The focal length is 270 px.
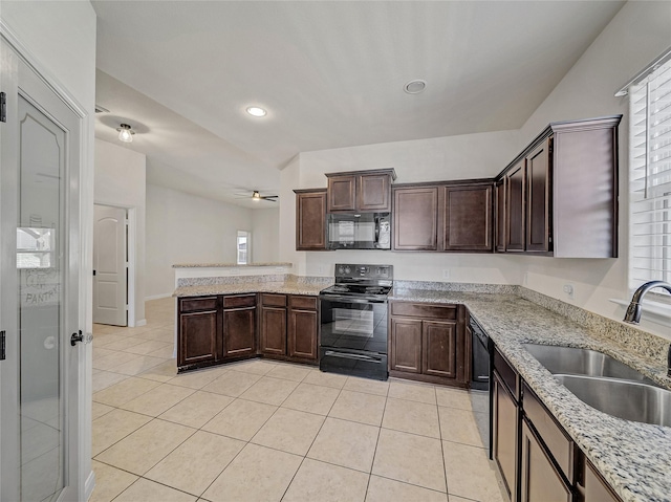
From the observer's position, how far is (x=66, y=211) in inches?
53.3

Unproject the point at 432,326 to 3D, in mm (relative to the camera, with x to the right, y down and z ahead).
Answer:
(984, 766, 2736)

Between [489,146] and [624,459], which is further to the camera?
[489,146]

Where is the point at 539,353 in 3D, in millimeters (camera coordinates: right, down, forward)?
(1136, 572, 1502)

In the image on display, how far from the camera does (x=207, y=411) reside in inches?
90.4

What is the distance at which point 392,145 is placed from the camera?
11.6 ft

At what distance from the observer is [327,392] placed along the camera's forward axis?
263 cm

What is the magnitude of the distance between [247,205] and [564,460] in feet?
31.9

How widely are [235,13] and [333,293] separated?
2.43 m

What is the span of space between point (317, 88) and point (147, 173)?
481 centimetres

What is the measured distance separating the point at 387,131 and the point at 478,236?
1.59 metres

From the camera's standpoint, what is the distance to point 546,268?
242 cm

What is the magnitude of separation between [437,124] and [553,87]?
1.00 m

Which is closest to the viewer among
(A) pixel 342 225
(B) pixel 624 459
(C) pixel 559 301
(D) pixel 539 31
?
(B) pixel 624 459

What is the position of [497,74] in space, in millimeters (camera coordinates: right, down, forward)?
(1275, -1387, 2123)

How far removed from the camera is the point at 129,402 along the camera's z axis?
7.89 feet

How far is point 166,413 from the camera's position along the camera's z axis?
226 centimetres

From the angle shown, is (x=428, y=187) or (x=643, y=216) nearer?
(x=643, y=216)

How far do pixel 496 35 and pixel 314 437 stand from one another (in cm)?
301

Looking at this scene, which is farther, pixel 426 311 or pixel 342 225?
pixel 342 225

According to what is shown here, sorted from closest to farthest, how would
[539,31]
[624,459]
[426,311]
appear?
[624,459] → [539,31] → [426,311]

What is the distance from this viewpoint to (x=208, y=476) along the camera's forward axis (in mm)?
1644

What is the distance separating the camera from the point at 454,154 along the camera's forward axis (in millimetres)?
3330
